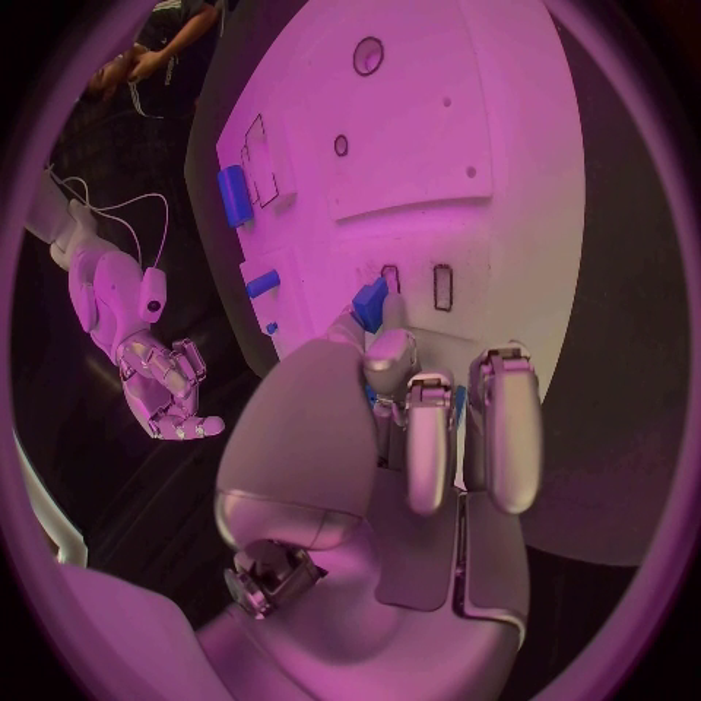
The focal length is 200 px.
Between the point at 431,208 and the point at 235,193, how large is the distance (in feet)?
0.714

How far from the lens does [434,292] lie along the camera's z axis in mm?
116

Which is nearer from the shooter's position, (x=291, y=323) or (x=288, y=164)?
(x=288, y=164)

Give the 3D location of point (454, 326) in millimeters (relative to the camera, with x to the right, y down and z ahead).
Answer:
(65, -13, 117)

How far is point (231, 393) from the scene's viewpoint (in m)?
0.898

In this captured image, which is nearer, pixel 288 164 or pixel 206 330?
pixel 288 164

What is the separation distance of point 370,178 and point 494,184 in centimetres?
7.3

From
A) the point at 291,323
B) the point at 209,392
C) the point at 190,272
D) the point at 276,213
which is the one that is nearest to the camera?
the point at 276,213

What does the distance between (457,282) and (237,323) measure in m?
0.552

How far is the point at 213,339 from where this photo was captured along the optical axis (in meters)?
0.825

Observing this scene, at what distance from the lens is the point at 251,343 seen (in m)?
0.470

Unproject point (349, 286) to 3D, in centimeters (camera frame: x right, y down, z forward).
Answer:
(-0.4, -4.4, 16.4)

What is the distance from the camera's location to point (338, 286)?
0.576 ft

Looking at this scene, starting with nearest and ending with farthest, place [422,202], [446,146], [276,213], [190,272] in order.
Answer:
[446,146], [422,202], [276,213], [190,272]

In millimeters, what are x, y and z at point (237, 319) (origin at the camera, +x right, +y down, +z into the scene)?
(-317, -70, 474)

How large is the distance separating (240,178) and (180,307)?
2.807 ft

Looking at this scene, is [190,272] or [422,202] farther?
[190,272]

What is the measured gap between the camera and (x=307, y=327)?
23.5 centimetres

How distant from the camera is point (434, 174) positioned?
83mm

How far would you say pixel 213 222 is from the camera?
1.077 ft

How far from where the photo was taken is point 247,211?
19.6 cm

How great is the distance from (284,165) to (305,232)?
56 millimetres

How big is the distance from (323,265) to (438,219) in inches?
4.34
